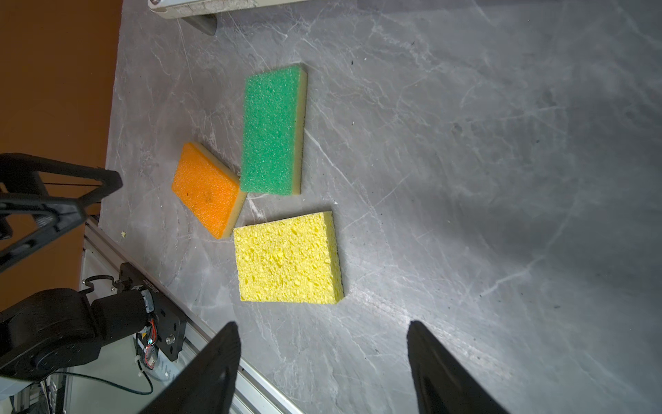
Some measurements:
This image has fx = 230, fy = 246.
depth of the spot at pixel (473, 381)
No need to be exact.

Estimated at 6 cm.

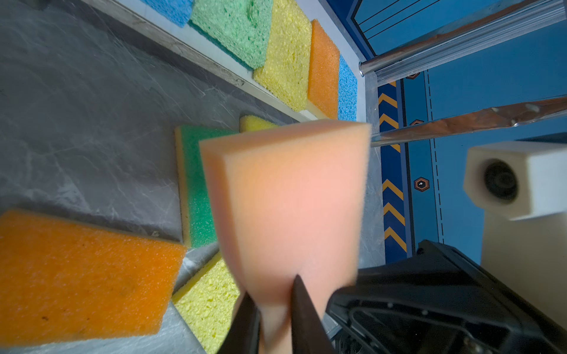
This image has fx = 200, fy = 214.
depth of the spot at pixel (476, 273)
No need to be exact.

Estimated at 12 cm.

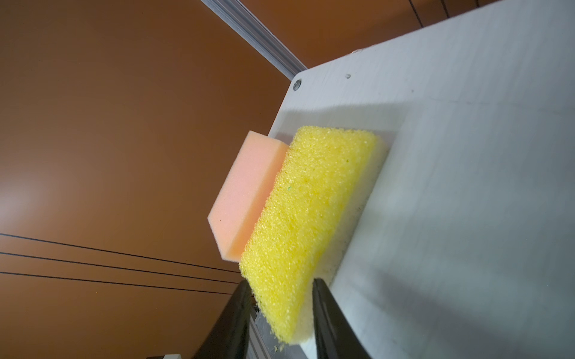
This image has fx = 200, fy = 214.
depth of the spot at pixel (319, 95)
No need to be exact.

Estimated at 19 cm.

